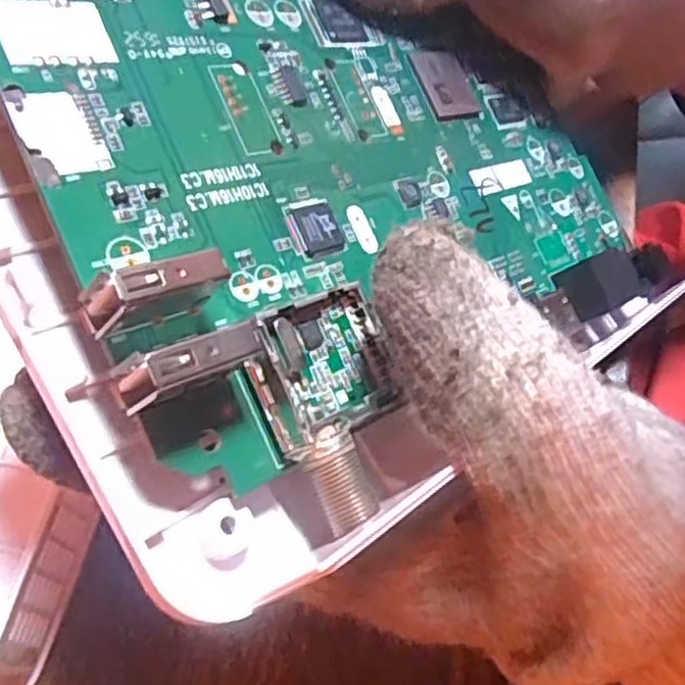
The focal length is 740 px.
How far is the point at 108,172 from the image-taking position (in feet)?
0.42

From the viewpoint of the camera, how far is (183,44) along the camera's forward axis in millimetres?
146

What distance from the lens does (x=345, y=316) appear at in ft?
0.47

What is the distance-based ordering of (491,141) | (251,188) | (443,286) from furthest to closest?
(491,141) > (251,188) > (443,286)

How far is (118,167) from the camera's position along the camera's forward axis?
0.13 meters

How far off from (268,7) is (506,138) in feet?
0.25

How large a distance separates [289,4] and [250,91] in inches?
1.21

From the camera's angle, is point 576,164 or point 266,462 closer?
point 266,462

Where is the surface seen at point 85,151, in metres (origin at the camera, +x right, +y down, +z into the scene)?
(-0.044, -0.033, 0.127)

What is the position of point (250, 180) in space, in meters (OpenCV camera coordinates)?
(-0.018, -0.032, 0.146)

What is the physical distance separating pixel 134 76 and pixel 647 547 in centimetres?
12.7

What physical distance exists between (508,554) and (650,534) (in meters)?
0.03

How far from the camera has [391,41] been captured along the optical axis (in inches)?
7.31

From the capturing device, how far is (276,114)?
156mm

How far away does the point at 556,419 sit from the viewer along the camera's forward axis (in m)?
0.13

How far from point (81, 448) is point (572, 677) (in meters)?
0.10

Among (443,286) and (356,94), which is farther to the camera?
(356,94)

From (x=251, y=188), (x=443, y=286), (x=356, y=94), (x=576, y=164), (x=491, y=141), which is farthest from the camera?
(x=576, y=164)

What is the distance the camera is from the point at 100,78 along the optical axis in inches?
5.24

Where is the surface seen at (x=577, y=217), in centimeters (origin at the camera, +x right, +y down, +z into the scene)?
(6.9, -3.7, 21.2)

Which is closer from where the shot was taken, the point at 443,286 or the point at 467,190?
the point at 443,286

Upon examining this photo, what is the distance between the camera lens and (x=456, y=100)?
7.60 inches

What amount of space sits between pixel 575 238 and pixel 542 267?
0.02 metres
